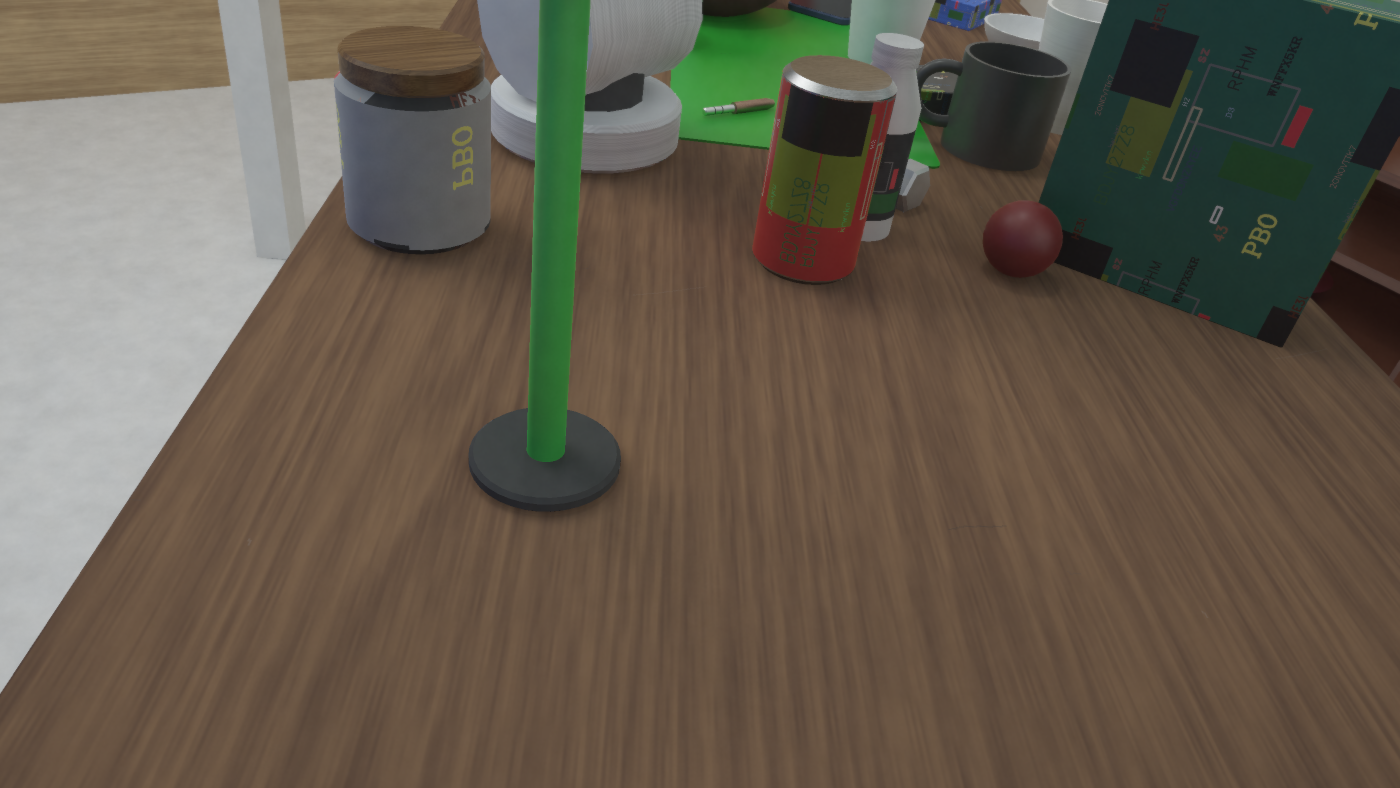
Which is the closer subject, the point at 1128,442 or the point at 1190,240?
the point at 1128,442

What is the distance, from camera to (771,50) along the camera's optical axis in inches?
38.91

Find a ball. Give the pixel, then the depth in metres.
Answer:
[1022,239], 0.628 metres

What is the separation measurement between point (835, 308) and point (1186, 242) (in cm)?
23.1

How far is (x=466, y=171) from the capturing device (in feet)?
1.871

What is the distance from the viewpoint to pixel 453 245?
0.590m

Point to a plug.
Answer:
(741, 107)

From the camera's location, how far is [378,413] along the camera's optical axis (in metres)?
0.468

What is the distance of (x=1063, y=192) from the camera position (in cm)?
66.1

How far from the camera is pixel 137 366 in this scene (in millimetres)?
1808

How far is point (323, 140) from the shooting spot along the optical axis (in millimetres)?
2670

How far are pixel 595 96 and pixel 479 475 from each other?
36.2 centimetres

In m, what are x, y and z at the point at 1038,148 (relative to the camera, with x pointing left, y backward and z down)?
(-0.271, -0.806, -0.197)

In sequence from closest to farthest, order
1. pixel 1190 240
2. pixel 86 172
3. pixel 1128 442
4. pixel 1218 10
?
1. pixel 1128 442
2. pixel 1218 10
3. pixel 1190 240
4. pixel 86 172

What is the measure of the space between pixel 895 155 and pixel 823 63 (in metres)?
0.091

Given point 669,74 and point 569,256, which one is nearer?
point 569,256

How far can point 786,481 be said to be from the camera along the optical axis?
0.464 meters

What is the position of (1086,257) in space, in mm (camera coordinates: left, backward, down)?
(-258, -671, -91)

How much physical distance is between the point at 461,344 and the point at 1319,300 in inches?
64.49
